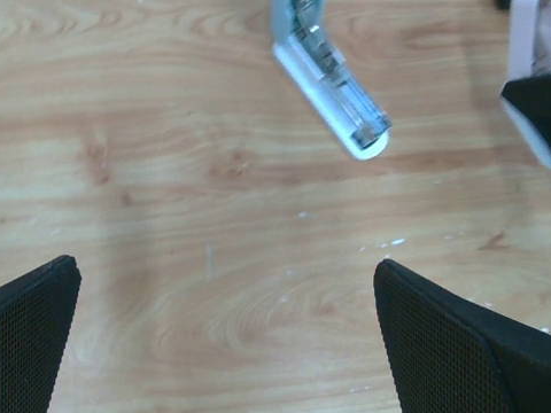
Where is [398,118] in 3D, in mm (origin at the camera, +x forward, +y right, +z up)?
(367, 88, 63)

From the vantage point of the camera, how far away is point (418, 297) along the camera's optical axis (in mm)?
120

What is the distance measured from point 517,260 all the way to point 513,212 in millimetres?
35

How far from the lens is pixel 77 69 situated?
31.4 centimetres

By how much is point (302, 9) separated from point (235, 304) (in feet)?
0.619

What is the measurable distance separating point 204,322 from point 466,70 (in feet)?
0.879

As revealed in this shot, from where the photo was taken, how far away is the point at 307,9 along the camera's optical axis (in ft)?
1.010

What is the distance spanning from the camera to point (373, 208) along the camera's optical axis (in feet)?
1.154

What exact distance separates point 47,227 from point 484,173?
0.307 metres

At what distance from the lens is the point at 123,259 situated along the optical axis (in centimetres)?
30.5

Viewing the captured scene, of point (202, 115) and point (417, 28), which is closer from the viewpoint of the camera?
point (202, 115)

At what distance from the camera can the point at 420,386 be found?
11.9 cm

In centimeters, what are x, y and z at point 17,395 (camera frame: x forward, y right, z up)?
(10.3, -5.7, -4.2)

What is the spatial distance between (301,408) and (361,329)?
0.065m

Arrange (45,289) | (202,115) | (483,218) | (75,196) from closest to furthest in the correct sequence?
(45,289) < (75,196) < (202,115) < (483,218)

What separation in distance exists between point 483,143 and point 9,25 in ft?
1.122

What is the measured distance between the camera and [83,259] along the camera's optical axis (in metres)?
0.299

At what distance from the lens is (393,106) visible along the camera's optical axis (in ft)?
1.205

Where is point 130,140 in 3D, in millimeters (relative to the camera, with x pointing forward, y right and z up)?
(316, -95, 43)

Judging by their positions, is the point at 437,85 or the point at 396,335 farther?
the point at 437,85

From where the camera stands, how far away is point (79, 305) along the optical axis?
0.965ft

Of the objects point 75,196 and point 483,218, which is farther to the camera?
point 483,218

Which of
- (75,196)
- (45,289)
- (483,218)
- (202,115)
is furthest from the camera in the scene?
(483,218)
